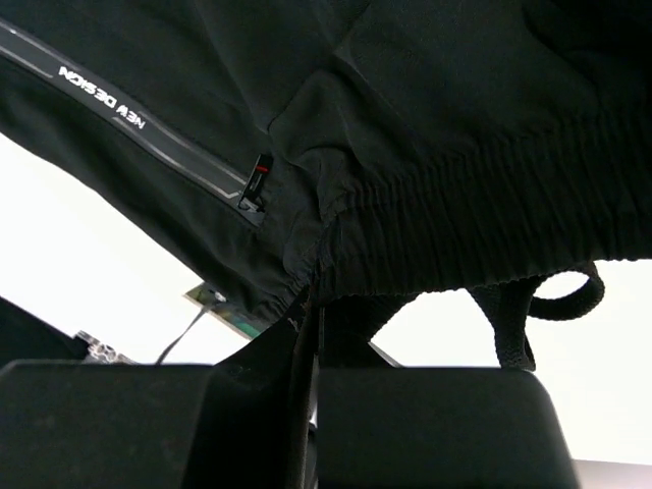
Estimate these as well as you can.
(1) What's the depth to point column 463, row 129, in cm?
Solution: About 11.2 cm.
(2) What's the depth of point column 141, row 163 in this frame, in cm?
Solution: Maybe 22.4 cm.
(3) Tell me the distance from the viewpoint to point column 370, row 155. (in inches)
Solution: Maybe 5.0 in.
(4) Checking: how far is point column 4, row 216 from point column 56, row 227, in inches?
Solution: Just about 2.9 in.
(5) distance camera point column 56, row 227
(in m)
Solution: I'd estimate 0.371 m.
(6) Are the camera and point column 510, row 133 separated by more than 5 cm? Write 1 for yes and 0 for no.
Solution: 1
